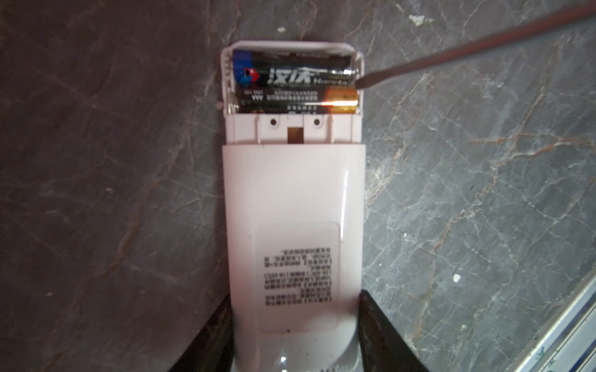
Give me the depth of the spot at <460, 40>. (in cm) No need to be exact. Spell it out. Answer: Ten centimetres
How far from the camera would you say the spot at <399, 133> is? (in cm) No need to be exact. Spell it out. Answer: Ten centimetres
How far is the spot at <452, 177> from where the picture was taken? (in cm) No need to be exact. Spell it out. Answer: Eleven centimetres
